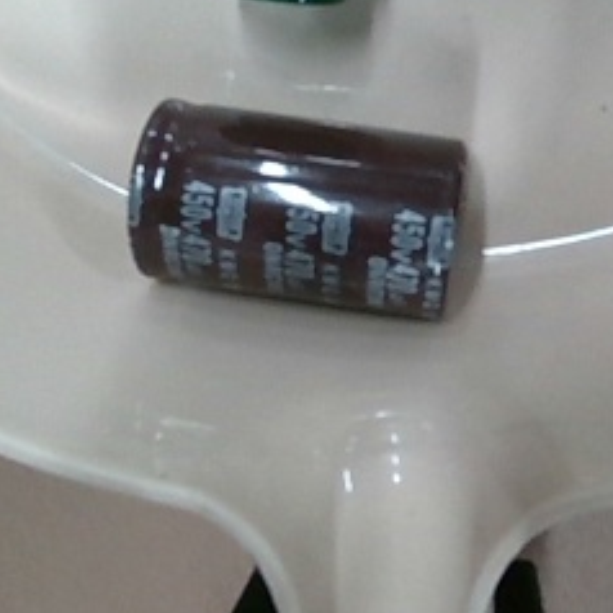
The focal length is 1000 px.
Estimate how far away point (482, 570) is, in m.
0.132
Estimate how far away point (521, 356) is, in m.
0.158
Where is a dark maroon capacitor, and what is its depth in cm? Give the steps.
Pixel: (251, 202)
Endpoints: (129, 186), (458, 232)
Apparent size = √((458 − 129)² + (232 − 186)²) = 332 px
Actual size ≈ 5.1 cm
Distance from the camera = focal length × actual size / apparent size = 1000 × 5.1 / 332 = 15.4 cm
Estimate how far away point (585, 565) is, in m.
0.214
